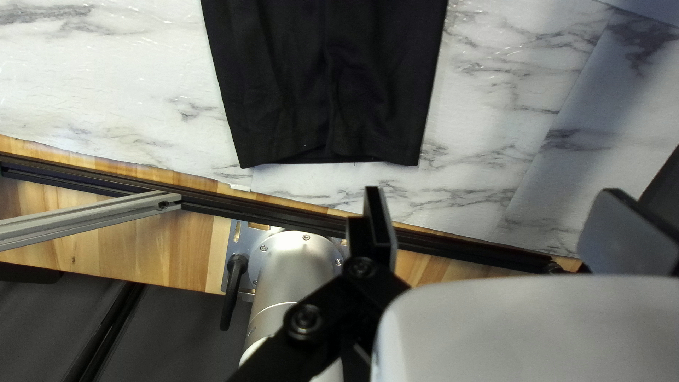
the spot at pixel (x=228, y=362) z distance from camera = 31.9 inches
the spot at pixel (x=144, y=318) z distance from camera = 34.1 inches
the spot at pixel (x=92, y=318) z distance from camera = 32.5 inches
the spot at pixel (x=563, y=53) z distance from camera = 14.7 inches
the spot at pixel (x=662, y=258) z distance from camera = 4.4 inches
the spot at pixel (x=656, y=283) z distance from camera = 3.1 inches
